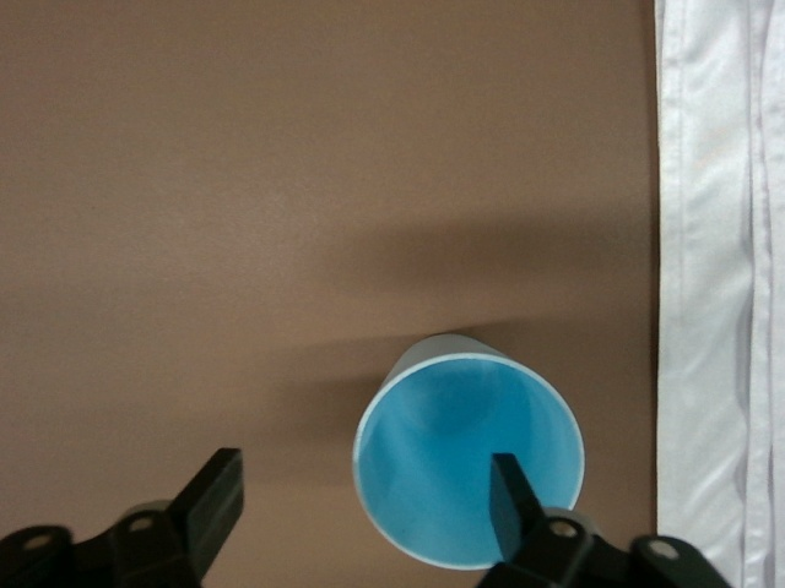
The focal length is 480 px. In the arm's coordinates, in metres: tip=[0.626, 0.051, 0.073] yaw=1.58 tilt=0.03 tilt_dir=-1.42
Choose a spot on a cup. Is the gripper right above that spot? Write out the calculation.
Cup: at (454, 440)
Spot straight below the gripper: (367, 475)
Gap right in the image ≈ 0.037 m
Gap up in the image ≈ -0.015 m, after correcting for the viewing angle (in raw pixels, the point is above the landing spot)
Image right, in the arm's axes = (cos(yaw), sin(yaw)) = (cos(1.58), sin(1.58)) = (-0.009, 1.000)
Image up, in the arm's axes = (-sin(yaw), cos(yaw)) = (-1.000, -0.009)
Move = gap right × image right + gap up × image up = 0.037 × (-0.009, 1.000) + (-0.015) × (-1.000, -0.009) = (0.015, 0.037) m
Target = tip + move = (0.626, 0.051) + (0.015, 0.037) = (0.641, 0.088) m
Distance to move = √(0.015² + 0.037²) = 0.040 m
Lined up (within 0.02 m)? 0.040 ≥ 0.02, so no
